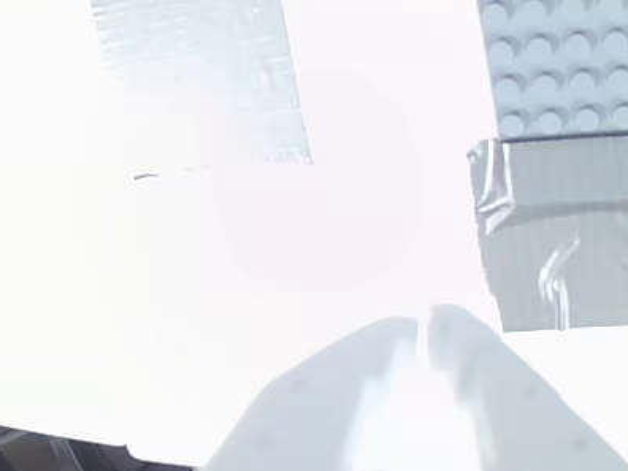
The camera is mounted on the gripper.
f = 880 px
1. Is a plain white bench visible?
Yes.
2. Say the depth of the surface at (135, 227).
Close to 23.3 centimeters.
